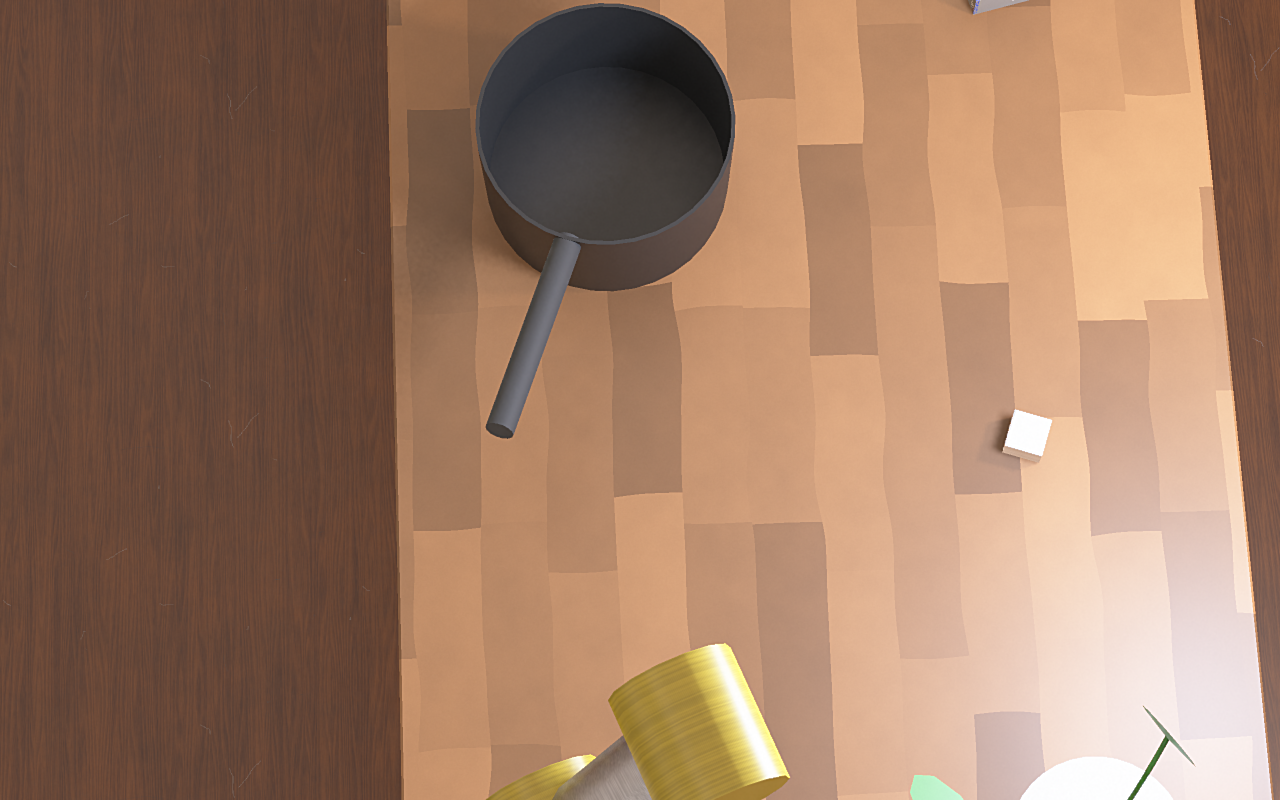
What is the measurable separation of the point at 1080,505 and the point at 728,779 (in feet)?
2.87

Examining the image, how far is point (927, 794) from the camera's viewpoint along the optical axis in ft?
7.26

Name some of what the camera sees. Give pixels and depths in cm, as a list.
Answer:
- block (1027, 436): 254.5 cm

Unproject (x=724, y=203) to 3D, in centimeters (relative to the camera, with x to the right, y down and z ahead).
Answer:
(6.7, -15.7, 262.1)

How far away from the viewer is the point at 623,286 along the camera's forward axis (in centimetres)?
259.6

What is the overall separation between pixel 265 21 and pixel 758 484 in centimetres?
131.8

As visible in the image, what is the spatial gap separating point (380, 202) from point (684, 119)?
3.322ft

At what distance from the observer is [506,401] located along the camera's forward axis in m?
2.43

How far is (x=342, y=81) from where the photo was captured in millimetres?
3648

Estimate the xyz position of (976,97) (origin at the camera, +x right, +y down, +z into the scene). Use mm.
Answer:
(272, -244, 2654)

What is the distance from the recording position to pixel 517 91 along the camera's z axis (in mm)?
2624

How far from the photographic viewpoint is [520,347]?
2451 mm

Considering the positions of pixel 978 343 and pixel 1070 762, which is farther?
pixel 978 343

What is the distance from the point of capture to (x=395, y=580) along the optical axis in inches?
136.86

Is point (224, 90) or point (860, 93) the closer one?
point (860, 93)

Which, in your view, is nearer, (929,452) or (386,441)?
(929,452)

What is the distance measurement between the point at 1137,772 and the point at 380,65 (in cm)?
157.2

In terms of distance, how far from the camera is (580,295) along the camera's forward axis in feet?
8.54
